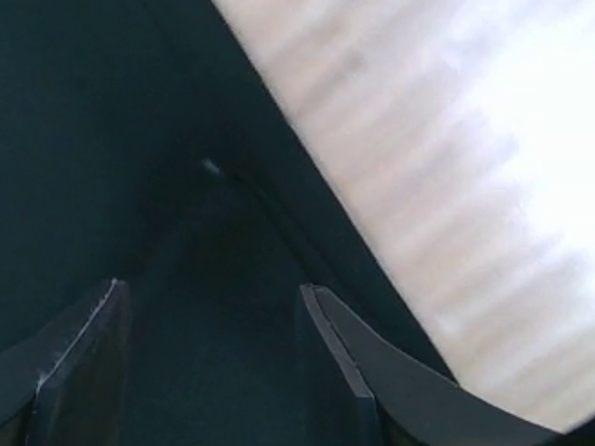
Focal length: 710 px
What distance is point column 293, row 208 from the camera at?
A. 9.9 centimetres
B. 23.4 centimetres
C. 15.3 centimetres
B.
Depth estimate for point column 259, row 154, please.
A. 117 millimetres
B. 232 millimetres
B.
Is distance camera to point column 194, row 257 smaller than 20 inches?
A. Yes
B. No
A.
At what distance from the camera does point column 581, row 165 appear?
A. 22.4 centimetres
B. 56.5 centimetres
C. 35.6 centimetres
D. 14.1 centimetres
A.
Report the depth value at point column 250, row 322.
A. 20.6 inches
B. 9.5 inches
B.
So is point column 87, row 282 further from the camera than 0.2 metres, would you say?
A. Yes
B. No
A.
